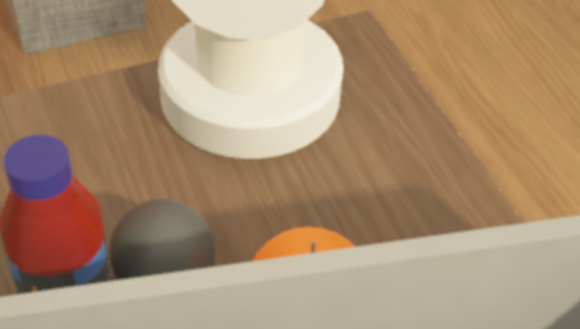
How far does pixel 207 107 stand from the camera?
2.053ft

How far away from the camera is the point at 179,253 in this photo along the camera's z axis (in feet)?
1.707

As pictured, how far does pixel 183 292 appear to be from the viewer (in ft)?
1.376

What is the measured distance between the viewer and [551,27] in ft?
6.067

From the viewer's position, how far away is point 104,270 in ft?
1.615

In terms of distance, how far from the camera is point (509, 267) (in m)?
0.459

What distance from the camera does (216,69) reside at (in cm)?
62.8
